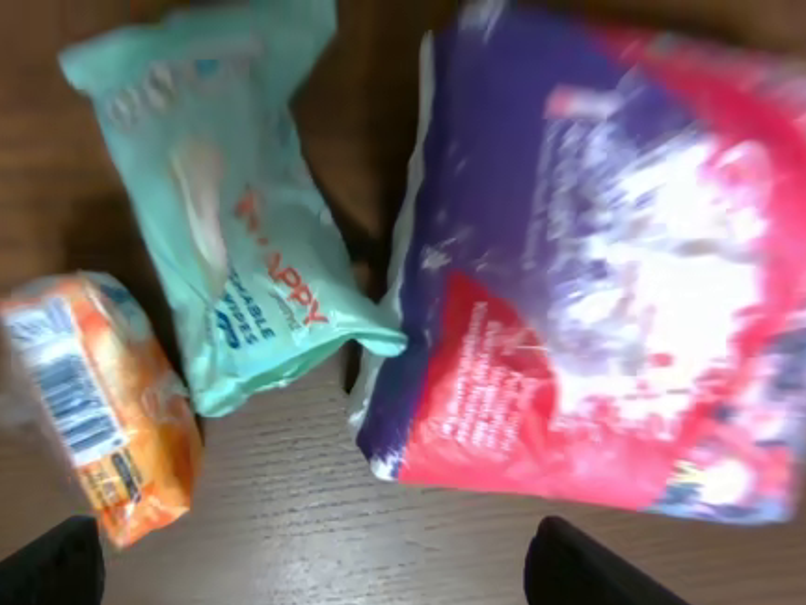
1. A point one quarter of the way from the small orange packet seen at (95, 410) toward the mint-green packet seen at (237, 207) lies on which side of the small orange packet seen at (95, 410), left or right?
Right.
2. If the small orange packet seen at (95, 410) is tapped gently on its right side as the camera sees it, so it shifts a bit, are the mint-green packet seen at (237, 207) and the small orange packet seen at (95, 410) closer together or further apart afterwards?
Further apart.
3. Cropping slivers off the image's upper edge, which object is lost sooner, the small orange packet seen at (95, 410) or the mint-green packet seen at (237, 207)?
The mint-green packet.
